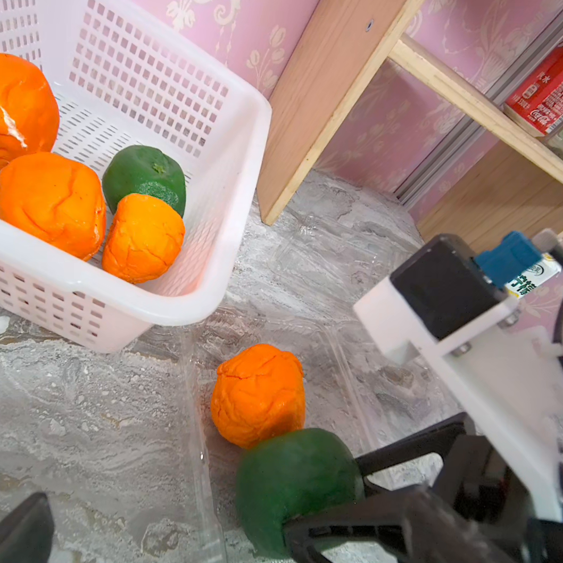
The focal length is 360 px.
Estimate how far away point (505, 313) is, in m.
0.123
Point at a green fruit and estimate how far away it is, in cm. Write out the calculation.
Location: (299, 475)
Endpoints: (241, 525), (343, 443)
Span in the image = sqrt((343 - 241)**2 + (525 - 443)**2) = 131 px
Physical span ~ 7.1 cm
Distance from the camera = focal length * physical span / span in the image = 360 * 7.1 / 131 = 19.5 cm
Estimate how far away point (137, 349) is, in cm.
26.5
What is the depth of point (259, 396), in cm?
22.1
